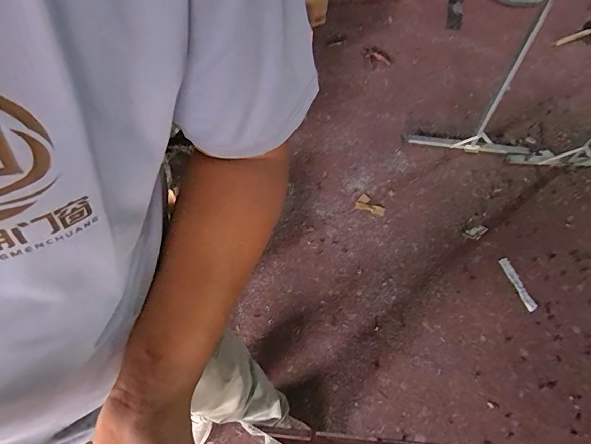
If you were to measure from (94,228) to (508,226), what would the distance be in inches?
71.33

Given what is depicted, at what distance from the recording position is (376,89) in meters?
2.087

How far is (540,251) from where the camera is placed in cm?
154.6

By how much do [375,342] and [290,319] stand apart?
32.2cm

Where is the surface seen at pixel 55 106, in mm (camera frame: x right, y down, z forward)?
(-93, -45, 148)

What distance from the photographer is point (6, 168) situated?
14.8 centimetres

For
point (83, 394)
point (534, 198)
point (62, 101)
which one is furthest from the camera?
point (534, 198)

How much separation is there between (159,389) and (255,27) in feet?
0.873

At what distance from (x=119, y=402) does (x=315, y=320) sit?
43.68 inches

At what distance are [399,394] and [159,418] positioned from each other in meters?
1.128

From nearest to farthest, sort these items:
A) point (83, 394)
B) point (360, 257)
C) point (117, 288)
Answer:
point (117, 288) < point (83, 394) < point (360, 257)

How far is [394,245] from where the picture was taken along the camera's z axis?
1532mm

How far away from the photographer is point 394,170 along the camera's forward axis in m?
1.810

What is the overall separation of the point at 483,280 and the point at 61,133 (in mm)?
1587

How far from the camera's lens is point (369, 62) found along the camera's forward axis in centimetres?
215.8

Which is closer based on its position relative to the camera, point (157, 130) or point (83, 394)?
point (157, 130)

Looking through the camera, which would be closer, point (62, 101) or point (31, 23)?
point (31, 23)

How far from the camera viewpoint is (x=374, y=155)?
189.1cm

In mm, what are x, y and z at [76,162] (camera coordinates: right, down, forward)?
(-96, -26, 166)

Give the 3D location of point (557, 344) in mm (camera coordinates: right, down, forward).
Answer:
(979, 455, 1318)

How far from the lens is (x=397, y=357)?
1278 millimetres

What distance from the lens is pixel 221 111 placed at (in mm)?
258

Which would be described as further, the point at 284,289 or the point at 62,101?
the point at 284,289
